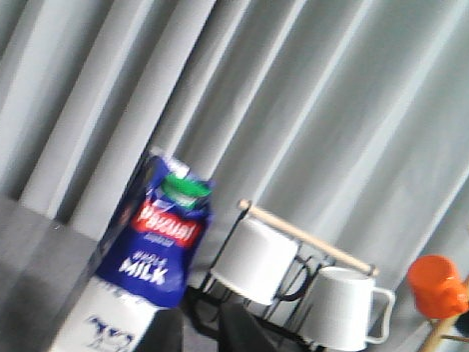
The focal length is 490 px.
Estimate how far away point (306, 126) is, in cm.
83.2
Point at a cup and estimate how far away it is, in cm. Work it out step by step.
Location: (335, 324)
Edges: (338, 349), (362, 274)
Apparent size = sqrt((362 - 338)^2 + (349 - 274)^2) = 79 px
True size ≈ 10.9 cm
Depth = focal length * true size / apparent size = 490 * 10.9 / 79 = 67.6 cm
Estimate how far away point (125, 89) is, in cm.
77.9
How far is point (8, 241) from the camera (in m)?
0.611
